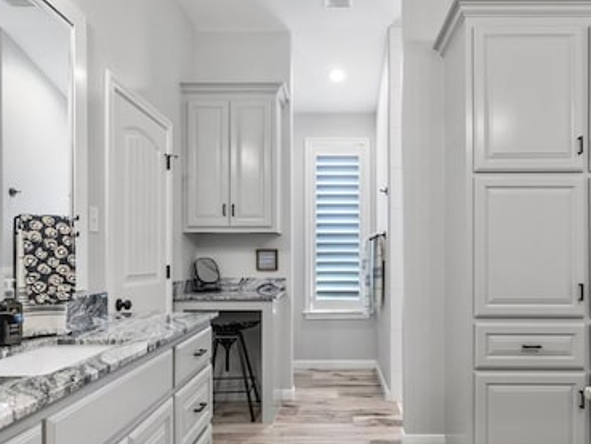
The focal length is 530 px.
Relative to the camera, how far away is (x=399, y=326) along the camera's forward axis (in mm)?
3981

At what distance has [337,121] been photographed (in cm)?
599

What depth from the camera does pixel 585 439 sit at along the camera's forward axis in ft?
8.12

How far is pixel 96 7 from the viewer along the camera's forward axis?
264 centimetres

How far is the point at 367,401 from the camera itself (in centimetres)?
418

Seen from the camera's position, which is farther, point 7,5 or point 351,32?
point 351,32

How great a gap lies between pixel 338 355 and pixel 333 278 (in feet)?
2.74

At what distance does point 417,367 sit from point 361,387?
1.68 metres

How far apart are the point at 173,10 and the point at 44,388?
3.28 m

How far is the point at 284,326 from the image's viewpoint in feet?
13.8

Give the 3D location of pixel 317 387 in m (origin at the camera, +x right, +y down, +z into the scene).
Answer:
(0.21, 1.51, 4.73)

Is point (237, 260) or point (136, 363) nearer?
point (136, 363)

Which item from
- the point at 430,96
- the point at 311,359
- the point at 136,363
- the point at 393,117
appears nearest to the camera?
the point at 136,363

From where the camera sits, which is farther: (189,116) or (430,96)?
(189,116)

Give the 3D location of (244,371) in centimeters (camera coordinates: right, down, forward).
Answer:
(-38, 112, 394)

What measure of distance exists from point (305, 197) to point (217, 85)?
2.07m

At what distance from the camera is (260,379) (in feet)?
13.7

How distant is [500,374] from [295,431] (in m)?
1.53

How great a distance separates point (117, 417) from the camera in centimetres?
144

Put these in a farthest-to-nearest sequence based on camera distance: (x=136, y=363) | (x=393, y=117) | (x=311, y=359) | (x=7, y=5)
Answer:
(x=311, y=359), (x=393, y=117), (x=7, y=5), (x=136, y=363)

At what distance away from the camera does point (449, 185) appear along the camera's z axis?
3.01 metres

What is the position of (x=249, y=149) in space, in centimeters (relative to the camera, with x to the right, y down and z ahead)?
(-34, -54, 408)

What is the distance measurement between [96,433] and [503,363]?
6.49 ft
